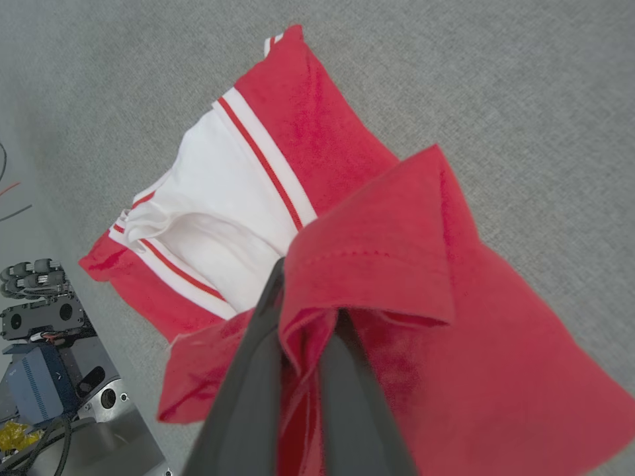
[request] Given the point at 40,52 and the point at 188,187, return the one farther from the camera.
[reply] point at 40,52
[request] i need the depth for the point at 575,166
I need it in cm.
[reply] 16.4
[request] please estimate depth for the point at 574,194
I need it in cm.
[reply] 16.2
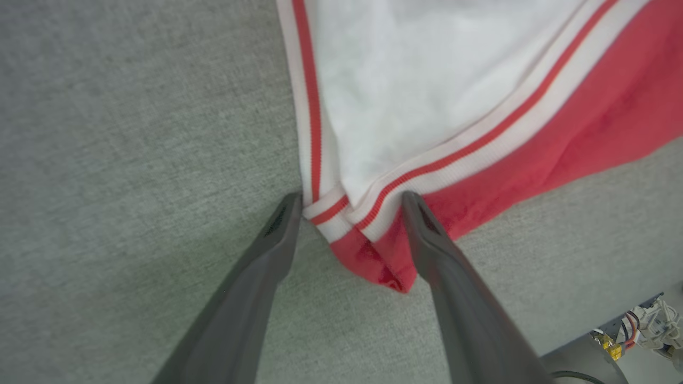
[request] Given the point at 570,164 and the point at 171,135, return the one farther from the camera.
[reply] point at 570,164
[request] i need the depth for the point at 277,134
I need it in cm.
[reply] 8.1
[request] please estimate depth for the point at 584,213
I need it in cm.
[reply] 11.1
